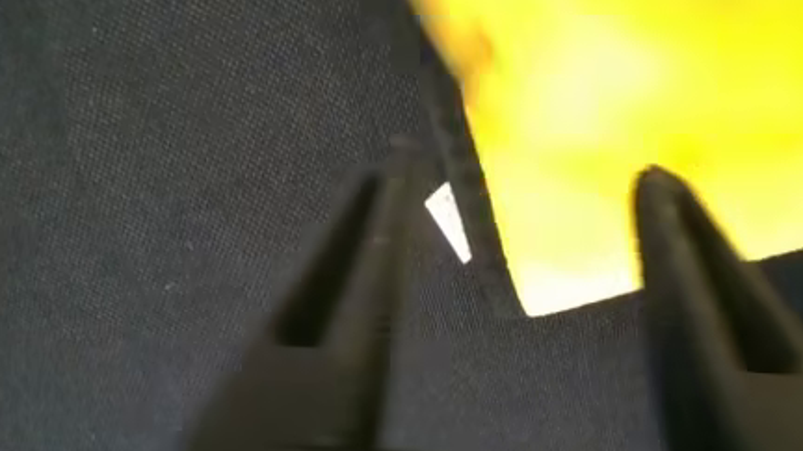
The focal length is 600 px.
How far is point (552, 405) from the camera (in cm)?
20.6
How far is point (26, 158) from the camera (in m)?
0.191
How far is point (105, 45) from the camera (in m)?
0.175
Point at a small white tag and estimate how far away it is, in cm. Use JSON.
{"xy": [439, 203], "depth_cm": 18.2}
